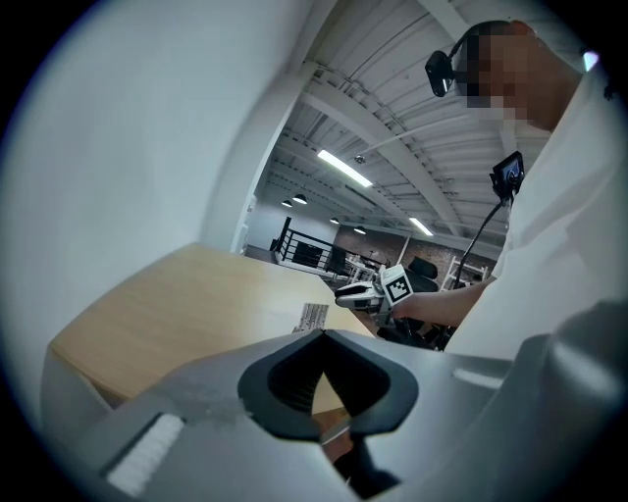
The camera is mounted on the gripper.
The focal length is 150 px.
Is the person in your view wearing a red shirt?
No, the person's shirt is white.

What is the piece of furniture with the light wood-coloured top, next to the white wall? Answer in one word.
table

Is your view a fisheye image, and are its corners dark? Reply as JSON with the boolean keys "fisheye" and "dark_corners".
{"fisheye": true, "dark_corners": true}

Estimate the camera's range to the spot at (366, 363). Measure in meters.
0.06 meters

